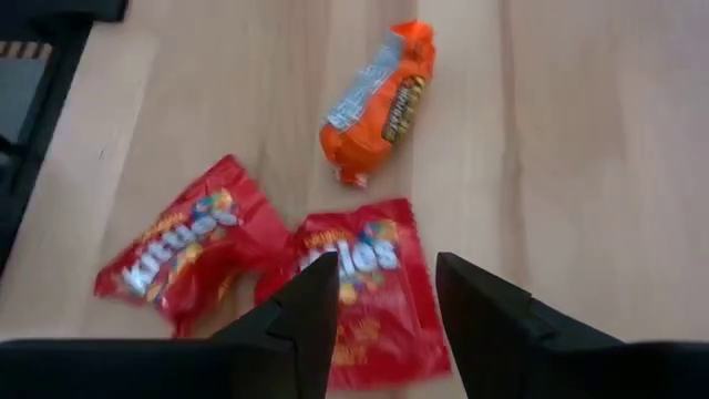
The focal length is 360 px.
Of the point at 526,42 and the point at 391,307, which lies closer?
the point at 391,307

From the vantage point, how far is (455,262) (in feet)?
0.320

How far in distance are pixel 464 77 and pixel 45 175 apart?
0.689 feet

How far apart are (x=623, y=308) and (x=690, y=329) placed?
0.023 meters

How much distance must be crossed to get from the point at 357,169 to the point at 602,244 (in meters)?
0.104

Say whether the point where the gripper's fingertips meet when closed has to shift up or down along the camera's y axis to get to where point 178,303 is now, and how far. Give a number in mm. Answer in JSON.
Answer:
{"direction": "down", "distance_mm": 19}

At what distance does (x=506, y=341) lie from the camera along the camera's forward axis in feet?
0.217

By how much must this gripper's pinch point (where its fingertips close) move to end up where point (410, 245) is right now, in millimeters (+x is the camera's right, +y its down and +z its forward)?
(11, -1, 34)

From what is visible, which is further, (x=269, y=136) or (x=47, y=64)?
(x=47, y=64)

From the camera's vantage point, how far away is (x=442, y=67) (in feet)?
0.574

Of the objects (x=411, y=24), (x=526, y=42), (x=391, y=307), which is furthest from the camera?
(x=526, y=42)

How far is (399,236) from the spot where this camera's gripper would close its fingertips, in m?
0.036

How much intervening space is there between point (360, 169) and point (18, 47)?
208 mm

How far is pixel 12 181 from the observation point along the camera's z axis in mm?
173

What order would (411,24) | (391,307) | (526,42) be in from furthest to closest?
(526,42), (411,24), (391,307)

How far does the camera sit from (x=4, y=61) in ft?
0.636

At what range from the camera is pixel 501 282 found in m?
0.084

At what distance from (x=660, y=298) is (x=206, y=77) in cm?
22.5

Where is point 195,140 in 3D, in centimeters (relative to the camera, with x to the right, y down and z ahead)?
(-7.9, -3.0, 17.3)

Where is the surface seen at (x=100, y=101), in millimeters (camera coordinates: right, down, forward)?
(-134, -52, 185)

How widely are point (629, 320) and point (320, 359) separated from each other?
0.413ft

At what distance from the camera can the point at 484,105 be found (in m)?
0.167

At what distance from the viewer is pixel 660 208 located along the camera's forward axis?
147 millimetres

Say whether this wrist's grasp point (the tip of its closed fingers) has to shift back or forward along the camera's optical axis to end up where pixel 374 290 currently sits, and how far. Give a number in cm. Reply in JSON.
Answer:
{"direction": "forward", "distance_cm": 2.6}

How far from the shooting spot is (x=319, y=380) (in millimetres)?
78

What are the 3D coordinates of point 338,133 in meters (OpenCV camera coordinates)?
(-0.007, -0.027, 0.142)

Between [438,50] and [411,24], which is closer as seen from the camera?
[411,24]
